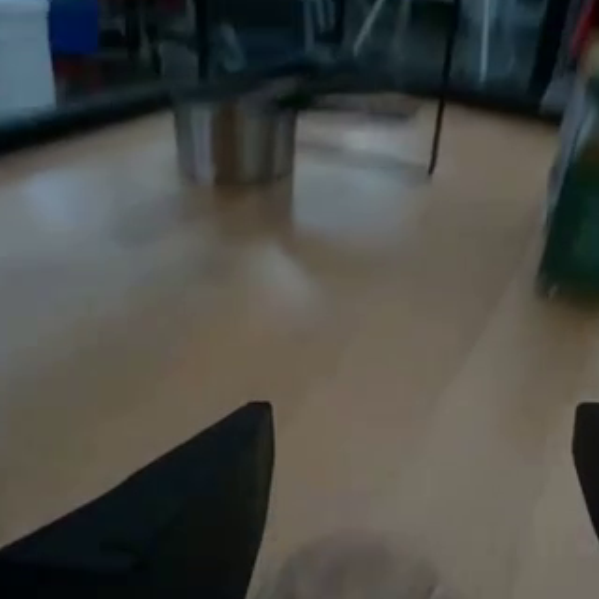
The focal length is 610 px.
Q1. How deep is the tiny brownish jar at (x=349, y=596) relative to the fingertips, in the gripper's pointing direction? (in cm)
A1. 3.2 centimeters

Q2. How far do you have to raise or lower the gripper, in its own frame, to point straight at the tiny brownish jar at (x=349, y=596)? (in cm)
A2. down: 6.7 centimeters

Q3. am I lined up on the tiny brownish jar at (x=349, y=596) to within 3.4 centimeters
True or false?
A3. false

